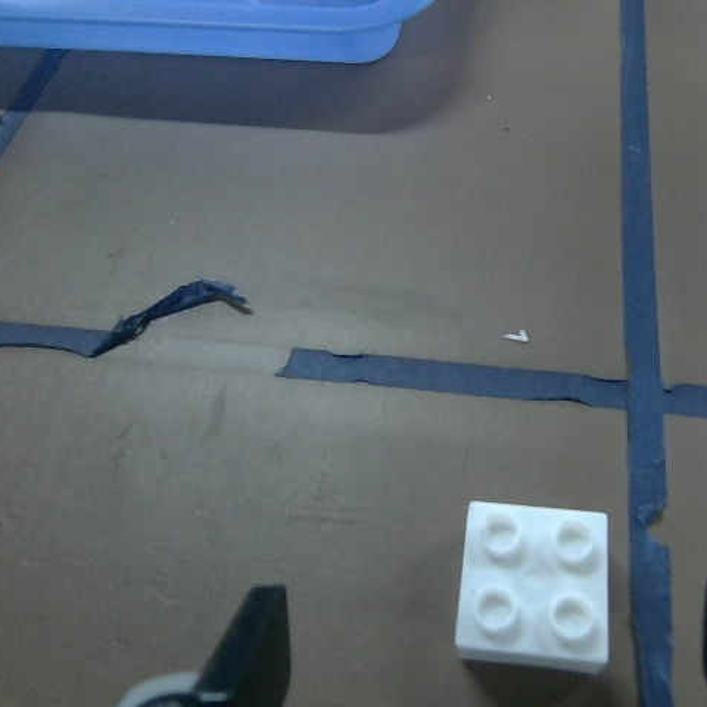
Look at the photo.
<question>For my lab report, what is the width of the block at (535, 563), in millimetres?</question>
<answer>A grasp on the block at (535, 563) requires a jaw opening of about 32 millimetres.</answer>
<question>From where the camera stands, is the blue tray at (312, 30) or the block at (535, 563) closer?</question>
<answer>Weighing the blue tray at (312, 30) against the block at (535, 563) for camera distance, the nearer is the block.</answer>
